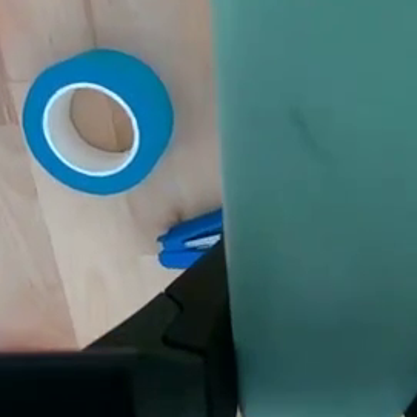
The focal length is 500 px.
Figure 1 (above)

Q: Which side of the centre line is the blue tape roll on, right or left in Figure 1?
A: Left
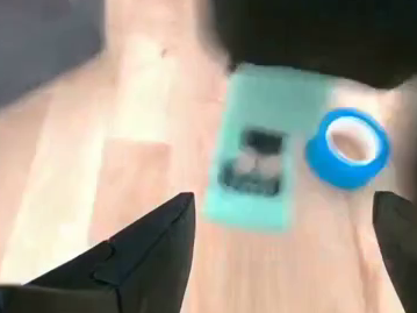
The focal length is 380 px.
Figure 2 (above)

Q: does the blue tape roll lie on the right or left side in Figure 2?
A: Right
